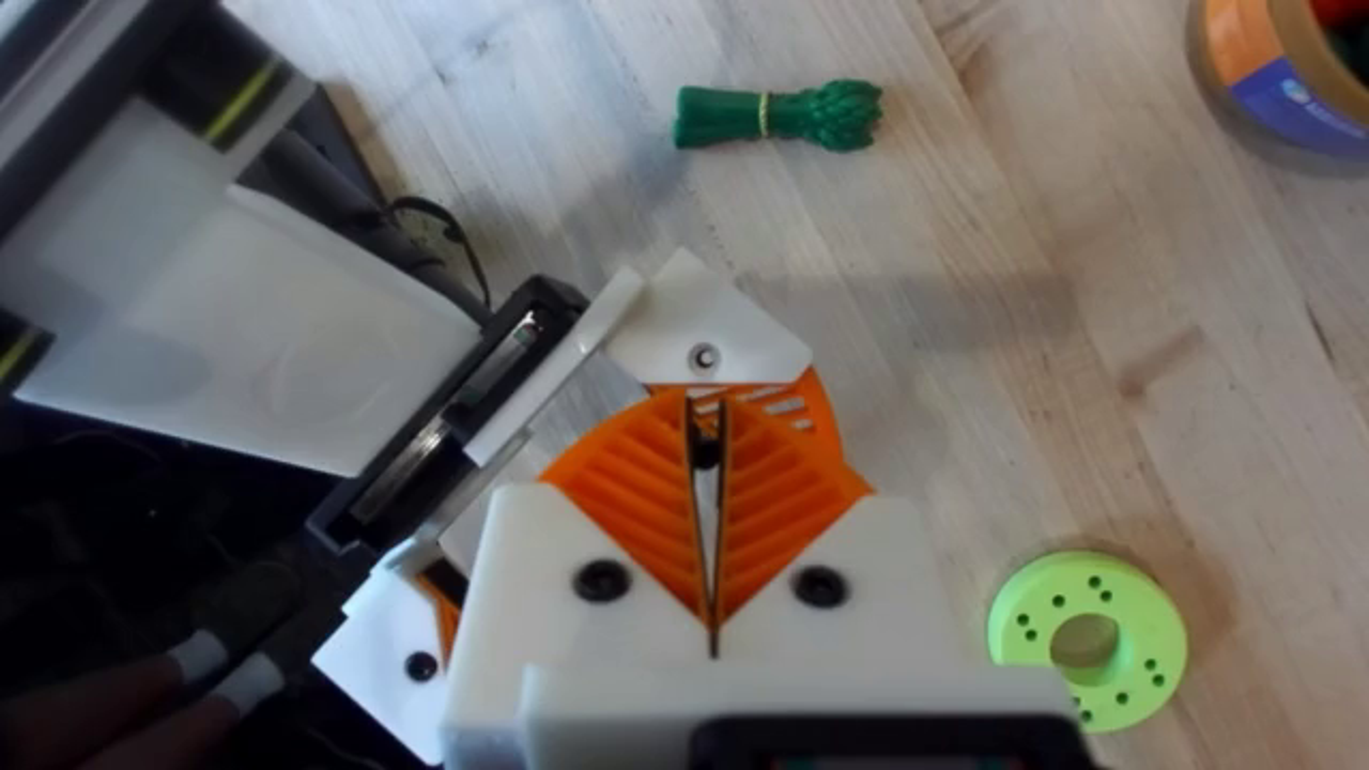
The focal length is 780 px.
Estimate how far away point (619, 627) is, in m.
0.112
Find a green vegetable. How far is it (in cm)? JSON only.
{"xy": [781, 112], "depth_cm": 37.3}
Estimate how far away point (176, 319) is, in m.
0.158
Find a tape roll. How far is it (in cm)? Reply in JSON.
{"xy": [1284, 63], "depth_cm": 28.8}
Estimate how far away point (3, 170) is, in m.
0.112
